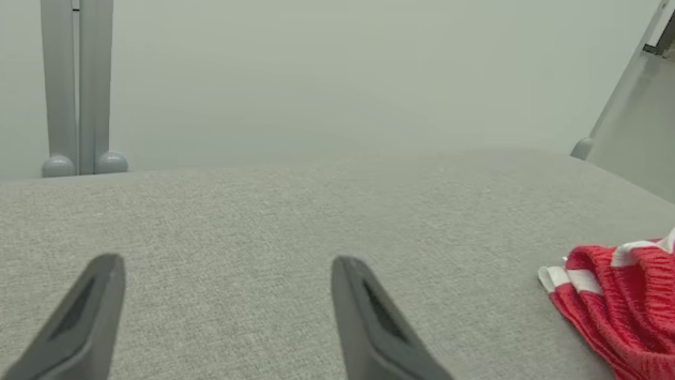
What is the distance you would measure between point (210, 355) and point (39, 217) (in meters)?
0.145

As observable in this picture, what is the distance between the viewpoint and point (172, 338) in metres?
0.222

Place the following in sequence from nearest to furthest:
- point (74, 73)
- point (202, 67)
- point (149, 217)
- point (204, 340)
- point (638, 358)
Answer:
point (204, 340)
point (638, 358)
point (149, 217)
point (74, 73)
point (202, 67)

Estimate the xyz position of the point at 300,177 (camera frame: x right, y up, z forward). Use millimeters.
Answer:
(-30, 10, 421)

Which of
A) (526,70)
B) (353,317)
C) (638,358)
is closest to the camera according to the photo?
(353,317)

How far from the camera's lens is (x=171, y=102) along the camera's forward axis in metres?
0.657

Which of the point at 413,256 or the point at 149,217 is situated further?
the point at 413,256

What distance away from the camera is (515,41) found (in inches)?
37.26

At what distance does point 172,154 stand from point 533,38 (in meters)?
0.622

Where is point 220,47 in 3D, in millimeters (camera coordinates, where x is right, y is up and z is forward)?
(-146, 179, 661)

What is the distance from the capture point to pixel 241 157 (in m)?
0.757

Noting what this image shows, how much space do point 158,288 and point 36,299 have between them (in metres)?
0.059

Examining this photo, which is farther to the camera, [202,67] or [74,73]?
[202,67]

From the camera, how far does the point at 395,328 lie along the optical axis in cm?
8.9

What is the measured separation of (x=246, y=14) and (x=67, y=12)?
0.216 meters

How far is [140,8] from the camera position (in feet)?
1.911

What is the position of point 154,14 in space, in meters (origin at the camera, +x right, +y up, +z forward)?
(-0.209, 0.205, 0.596)

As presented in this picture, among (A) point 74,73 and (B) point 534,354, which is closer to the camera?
(B) point 534,354

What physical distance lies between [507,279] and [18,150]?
1.772 feet

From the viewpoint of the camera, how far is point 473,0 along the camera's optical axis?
0.853 meters

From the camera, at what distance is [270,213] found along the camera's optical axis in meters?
0.348

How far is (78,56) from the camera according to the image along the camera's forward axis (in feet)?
1.852

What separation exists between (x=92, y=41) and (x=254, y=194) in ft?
1.120
